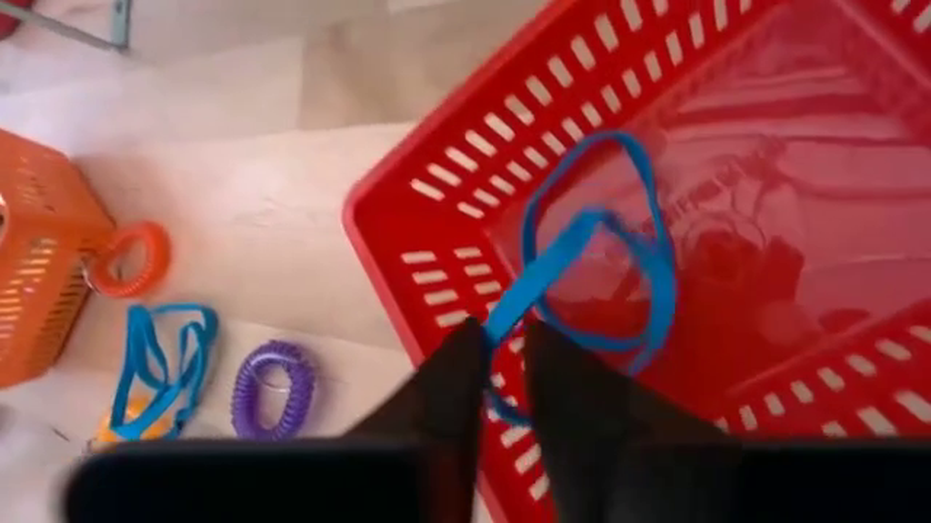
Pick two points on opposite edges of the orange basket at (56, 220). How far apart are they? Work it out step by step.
Physical span ≈ 13.4 cm
Edges: (56, 151), (56, 358)
Span in pixels = 358 − 151 = 207 px
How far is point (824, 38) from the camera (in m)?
0.125
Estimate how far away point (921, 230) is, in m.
0.115
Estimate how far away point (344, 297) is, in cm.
20.0
